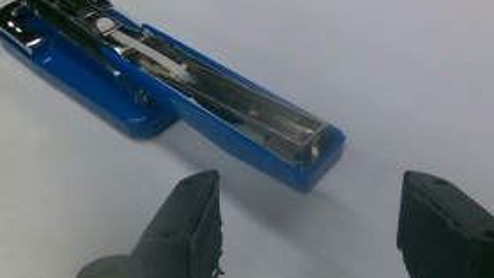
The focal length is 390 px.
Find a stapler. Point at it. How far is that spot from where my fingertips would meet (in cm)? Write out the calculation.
Where the fingertips would meet: pixel (306, 197), depth ~ 11.2 cm
Stapler: pixel (147, 82), depth ~ 16.0 cm
Ahead = object depth - fingertip depth = 16.0 - 11.2 = 4.8 cm
Right of the fingertips ~ -6.2 cm
Down from the fingertips ~ -4.5 cm
Distance = sqrt(ahead**2 + right**2 + down**2) = sqrt(4.8**2 + (-6.2)**2 + (-4.5)**2) = 9.0 cm
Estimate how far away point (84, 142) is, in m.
0.177
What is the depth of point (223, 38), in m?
0.223
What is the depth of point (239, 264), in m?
0.142
